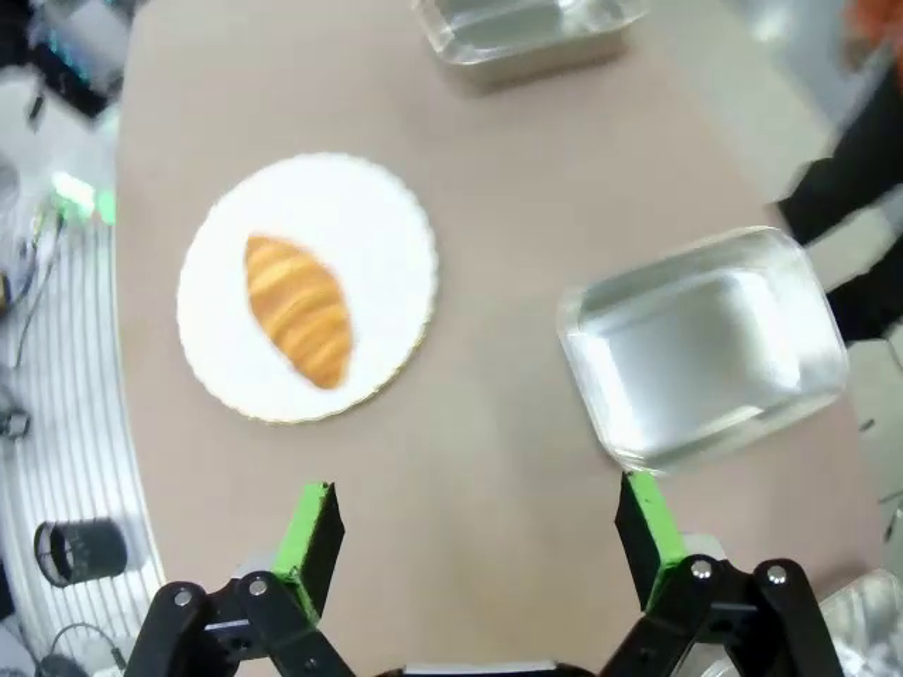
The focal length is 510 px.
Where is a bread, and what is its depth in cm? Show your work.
Position in the image: (298, 309)
Edges: (263, 332), (338, 282)
Span in the image = √((338 - 263)² + (332 - 282)²) = 90 px
True span ≈ 6.7 cm
Distance = focal length · true span / span in the image = 510 · 6.7 / 90 = 38.0 cm
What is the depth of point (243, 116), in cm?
45.1
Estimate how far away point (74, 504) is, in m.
0.538
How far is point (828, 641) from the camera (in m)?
0.061
